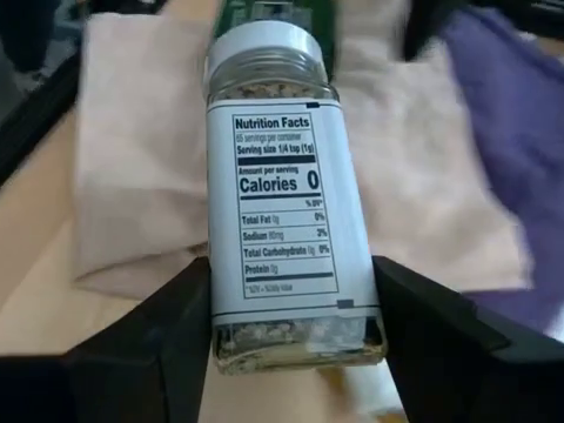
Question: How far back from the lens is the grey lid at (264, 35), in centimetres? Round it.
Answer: approx. 12 cm

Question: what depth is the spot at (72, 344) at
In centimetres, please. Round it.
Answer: approx. 17 cm

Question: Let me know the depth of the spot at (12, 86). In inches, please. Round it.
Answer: approx. 48 in

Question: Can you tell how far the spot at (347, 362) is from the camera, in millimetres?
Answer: approx. 89 mm

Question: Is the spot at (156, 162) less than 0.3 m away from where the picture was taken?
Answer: yes

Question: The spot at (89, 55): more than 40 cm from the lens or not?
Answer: no

